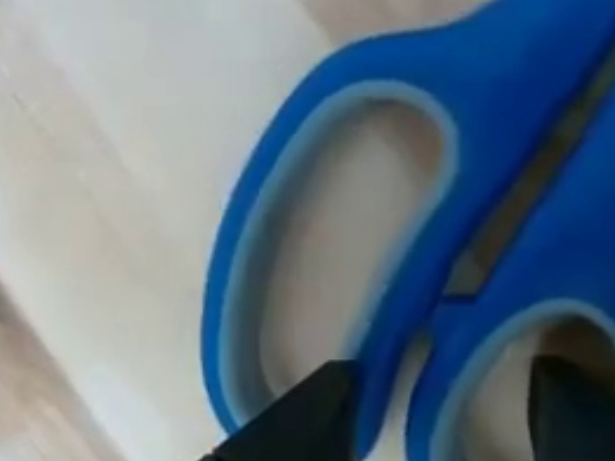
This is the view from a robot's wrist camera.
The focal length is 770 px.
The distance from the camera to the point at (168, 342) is 139 mm.
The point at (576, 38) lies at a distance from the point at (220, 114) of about 55 mm.
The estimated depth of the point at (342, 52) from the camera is 103 mm.
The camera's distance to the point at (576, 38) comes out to 88 mm.
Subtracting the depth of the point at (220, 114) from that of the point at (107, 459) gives 38 mm.
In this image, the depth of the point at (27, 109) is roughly 137 mm.
